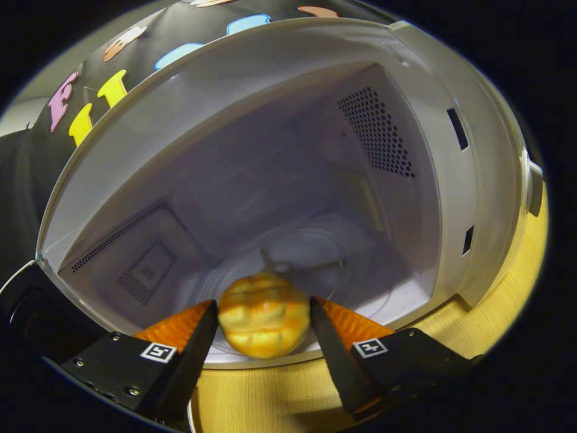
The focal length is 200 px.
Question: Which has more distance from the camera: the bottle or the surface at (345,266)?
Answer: This image doesn't seem to have a bottle in it.

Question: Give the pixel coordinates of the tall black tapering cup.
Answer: I don't see the tall black tapering cup anywhere in the frame.

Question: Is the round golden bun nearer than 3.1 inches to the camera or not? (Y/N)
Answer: N

